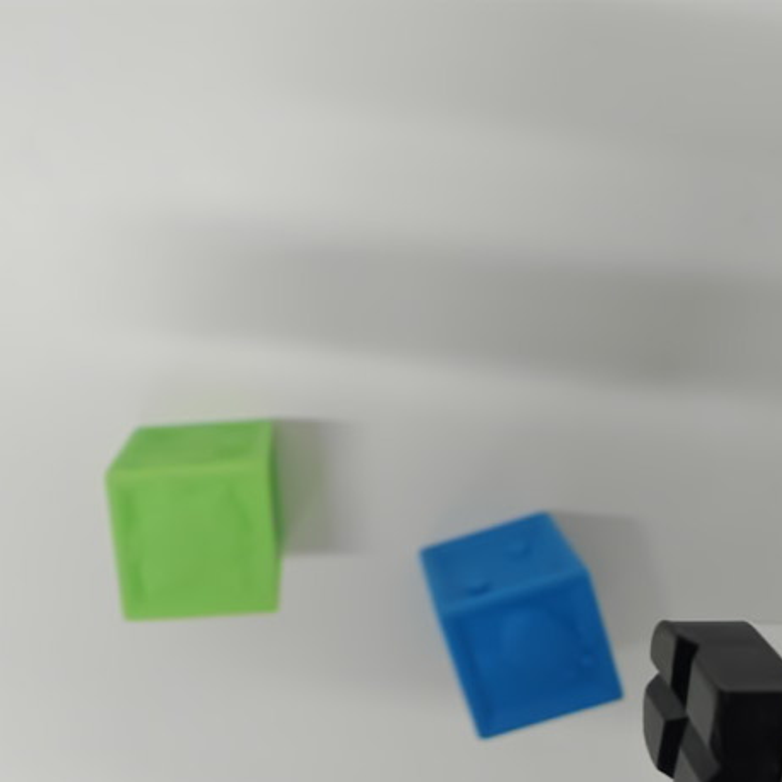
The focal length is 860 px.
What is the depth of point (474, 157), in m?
0.309
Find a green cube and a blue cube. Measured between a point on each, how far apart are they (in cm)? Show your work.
Green cube: pixel (196, 517), depth ≈ 28.6 cm
Blue cube: pixel (520, 622), depth ≈ 30.3 cm
Difference in the image plane ≈ 11.8 cm
Depth difference = 30.3 - 28.6 = 1.7 cm
Total distance = √(difference in the image plane² + depth difference²) = √(11.8² + 1.7²) = 11.9 cm
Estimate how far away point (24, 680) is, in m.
0.358
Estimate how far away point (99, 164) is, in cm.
30.8
